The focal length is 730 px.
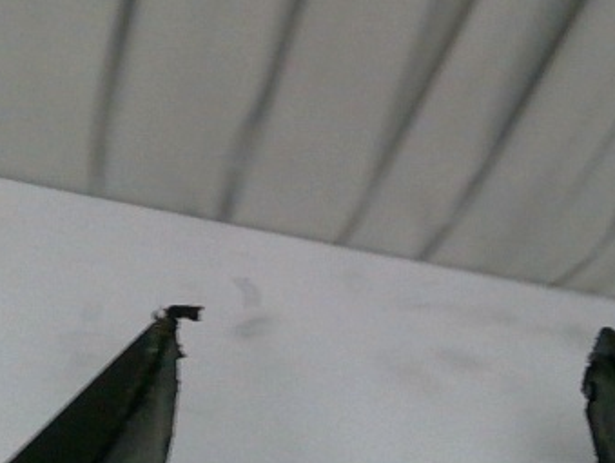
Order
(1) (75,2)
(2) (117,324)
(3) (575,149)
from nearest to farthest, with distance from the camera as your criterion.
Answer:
(1) (75,2)
(2) (117,324)
(3) (575,149)

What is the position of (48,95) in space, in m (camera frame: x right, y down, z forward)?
(-0.189, -0.099, 0.520)

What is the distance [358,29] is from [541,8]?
13.5 cm

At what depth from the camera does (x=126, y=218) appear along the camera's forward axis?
61.7cm

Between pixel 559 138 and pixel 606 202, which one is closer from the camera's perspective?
pixel 559 138

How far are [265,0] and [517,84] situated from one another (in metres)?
0.21

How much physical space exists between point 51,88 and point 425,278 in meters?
0.39

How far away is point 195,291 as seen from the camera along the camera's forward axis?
0.62 meters

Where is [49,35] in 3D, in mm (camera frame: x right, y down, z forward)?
(-178, -135, 488)

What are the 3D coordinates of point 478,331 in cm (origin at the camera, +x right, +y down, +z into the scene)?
(16.8, 9.7, 72.3)

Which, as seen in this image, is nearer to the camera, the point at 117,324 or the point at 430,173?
the point at 117,324

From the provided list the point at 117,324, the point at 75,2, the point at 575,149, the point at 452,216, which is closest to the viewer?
the point at 75,2

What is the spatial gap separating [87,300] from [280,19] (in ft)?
0.83

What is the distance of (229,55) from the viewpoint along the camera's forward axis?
51.2 cm

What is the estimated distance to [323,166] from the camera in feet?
1.97

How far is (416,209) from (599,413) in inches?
21.21

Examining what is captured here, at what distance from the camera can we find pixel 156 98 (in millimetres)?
531

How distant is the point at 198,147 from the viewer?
567 millimetres

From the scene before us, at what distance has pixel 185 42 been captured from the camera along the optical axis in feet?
1.65

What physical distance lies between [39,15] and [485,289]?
1.592ft

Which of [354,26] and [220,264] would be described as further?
[220,264]

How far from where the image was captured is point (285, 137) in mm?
572

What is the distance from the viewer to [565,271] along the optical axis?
709 mm
